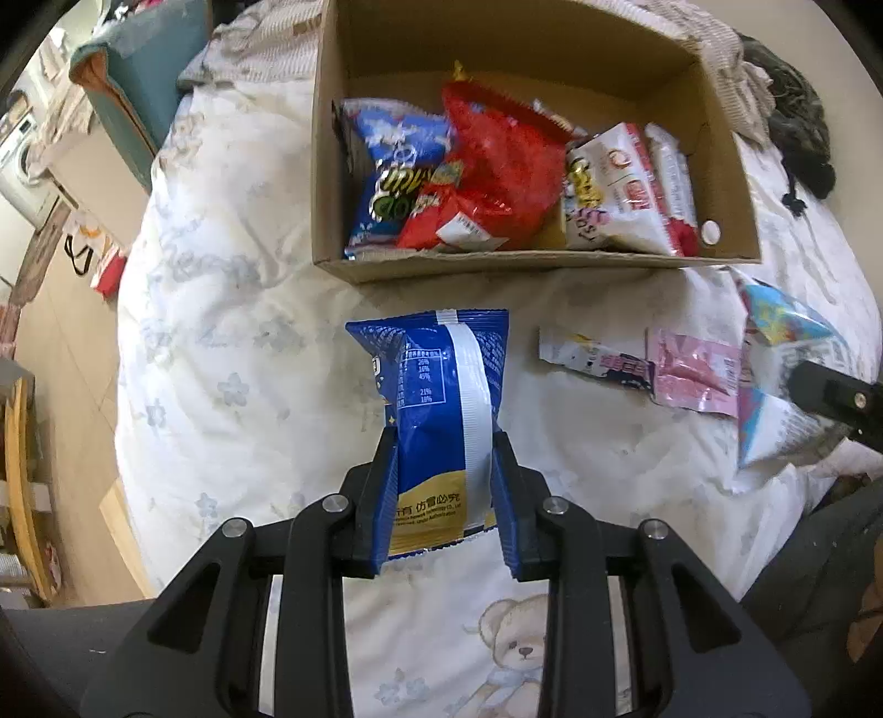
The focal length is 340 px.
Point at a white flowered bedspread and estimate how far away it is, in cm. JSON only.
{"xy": [221, 343], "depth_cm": 18.5}
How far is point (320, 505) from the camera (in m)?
0.074
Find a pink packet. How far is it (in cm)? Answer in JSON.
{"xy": [696, 373], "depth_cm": 20.1}
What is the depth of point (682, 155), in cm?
17.4
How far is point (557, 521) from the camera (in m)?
0.070
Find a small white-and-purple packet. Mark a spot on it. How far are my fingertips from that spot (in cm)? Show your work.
Where the fingertips would meet: at (443, 442), depth ≈ 13.1 cm
Small white-and-purple packet: at (594, 358), depth ≈ 19.3 cm
Forward = object depth − fingertip depth = 19.3 − 13.1 = 6.2 cm
Right of the fingertips ≈ 9.2 cm
Down from the fingertips ≈ -3.2 cm
Distance = √(forward² + right² + down²) = √(6.2² + 9.2² + (-3.2)²) = 11.5 cm
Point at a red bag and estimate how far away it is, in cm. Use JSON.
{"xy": [497, 166], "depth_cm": 12.4}
